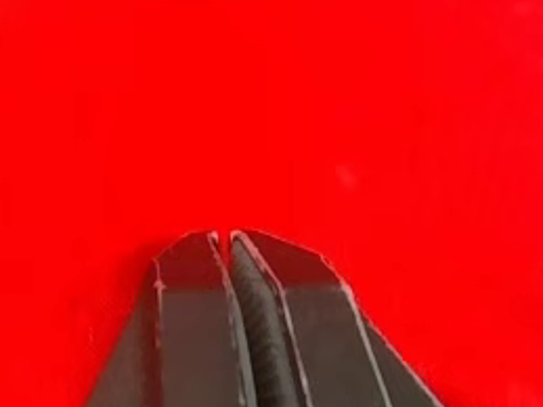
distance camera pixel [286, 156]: Approximately 11.1 cm.
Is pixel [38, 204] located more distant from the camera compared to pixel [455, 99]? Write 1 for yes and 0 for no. 0
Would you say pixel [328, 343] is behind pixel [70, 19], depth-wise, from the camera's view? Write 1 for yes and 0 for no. 0
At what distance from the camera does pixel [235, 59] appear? Approximately 11.8 cm.
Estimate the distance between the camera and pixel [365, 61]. Approximately 12.5 cm.
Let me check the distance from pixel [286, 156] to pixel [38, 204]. Approximately 3.4 cm.
